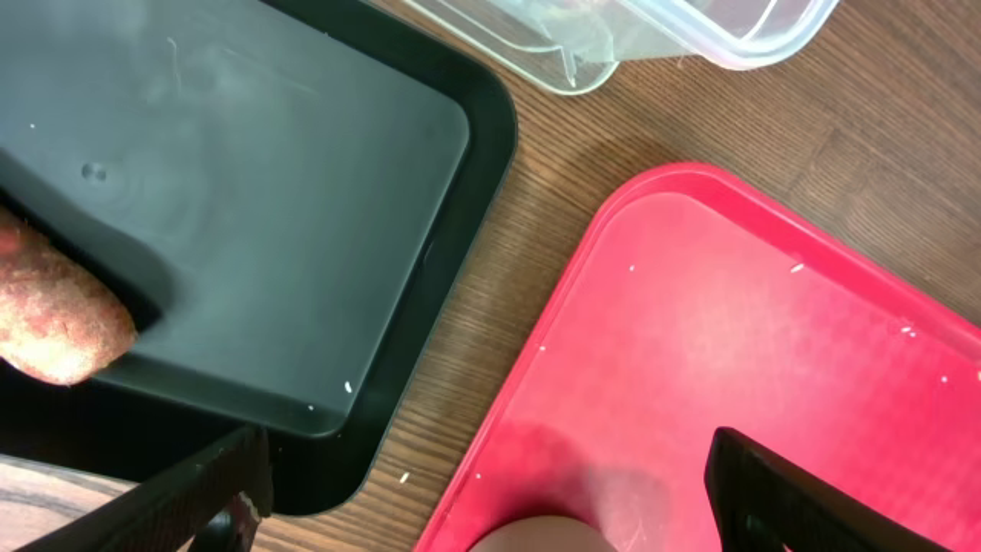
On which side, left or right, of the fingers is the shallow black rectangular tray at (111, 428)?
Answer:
left
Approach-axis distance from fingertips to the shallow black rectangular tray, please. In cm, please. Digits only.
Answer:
7.6
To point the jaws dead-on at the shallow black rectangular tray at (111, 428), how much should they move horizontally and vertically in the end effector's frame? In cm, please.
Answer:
left: 14.8 and down: 6.5
